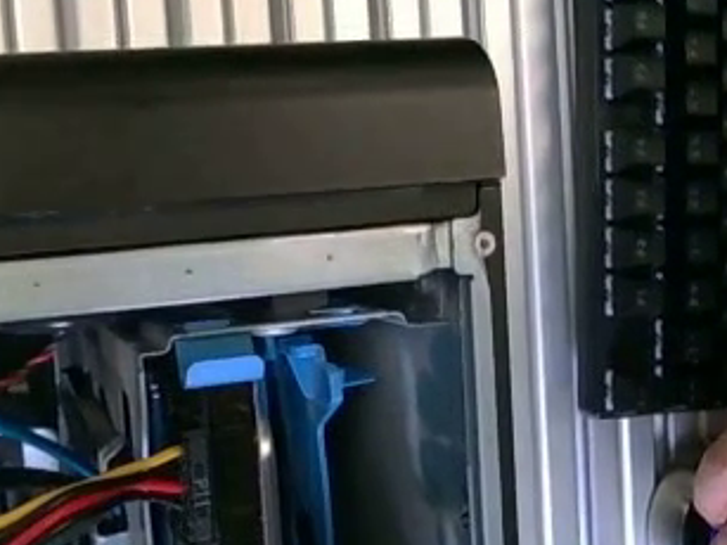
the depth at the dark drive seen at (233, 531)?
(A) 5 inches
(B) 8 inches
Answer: B
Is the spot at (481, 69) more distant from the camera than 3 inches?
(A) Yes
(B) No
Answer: A
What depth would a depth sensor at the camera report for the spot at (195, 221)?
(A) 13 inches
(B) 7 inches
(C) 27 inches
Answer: B
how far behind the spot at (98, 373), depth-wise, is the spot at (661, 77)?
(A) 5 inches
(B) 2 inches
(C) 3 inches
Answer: A
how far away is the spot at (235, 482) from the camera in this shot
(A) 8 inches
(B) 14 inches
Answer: A
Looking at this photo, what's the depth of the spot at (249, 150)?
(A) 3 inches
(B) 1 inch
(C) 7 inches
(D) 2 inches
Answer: C
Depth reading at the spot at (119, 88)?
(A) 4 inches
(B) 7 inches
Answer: B
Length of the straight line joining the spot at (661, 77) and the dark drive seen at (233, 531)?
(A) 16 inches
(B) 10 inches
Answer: B
